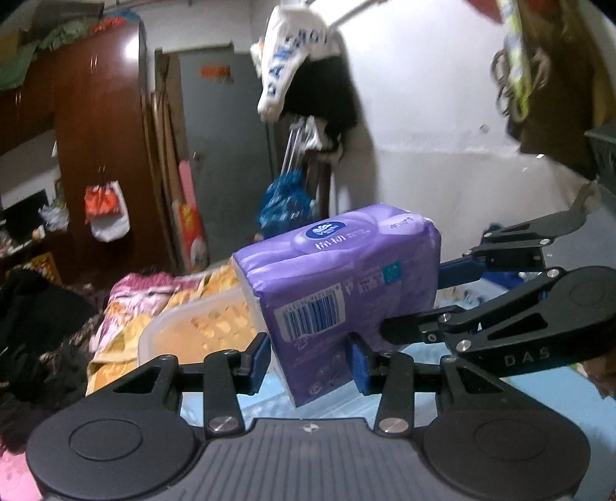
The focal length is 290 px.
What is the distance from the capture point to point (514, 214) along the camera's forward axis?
655 mm

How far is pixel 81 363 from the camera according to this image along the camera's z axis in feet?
2.247

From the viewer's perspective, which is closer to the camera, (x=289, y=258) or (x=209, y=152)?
(x=289, y=258)

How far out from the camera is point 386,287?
15.8 cm

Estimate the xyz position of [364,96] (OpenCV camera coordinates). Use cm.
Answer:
(25.3, -79.4, 109.4)

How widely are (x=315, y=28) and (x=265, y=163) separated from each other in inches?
61.97

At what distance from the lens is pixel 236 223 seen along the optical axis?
255.8 cm

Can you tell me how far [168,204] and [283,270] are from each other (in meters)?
2.428

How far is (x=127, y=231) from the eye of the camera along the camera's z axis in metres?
1.849

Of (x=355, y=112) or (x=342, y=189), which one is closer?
(x=355, y=112)

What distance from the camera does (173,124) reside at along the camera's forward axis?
2.106 meters

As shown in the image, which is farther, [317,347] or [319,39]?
[319,39]

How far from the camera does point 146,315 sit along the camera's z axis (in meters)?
0.878

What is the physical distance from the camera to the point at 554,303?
91mm

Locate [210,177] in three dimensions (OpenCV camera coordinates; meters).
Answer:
(-0.856, -0.853, 2.322)

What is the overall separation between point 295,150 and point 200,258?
1.266 metres

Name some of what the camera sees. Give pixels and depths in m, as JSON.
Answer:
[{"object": "translucent plastic bin", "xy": [192, 332], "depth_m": 0.230}, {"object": "white wall", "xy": [443, 135], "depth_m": 0.810}, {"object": "purple tissue pack", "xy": [338, 284], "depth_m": 0.137}, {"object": "grey door", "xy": [223, 153], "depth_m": 2.298}, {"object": "wardrobe", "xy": [100, 126], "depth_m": 1.515}]

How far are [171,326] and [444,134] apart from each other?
0.965 metres
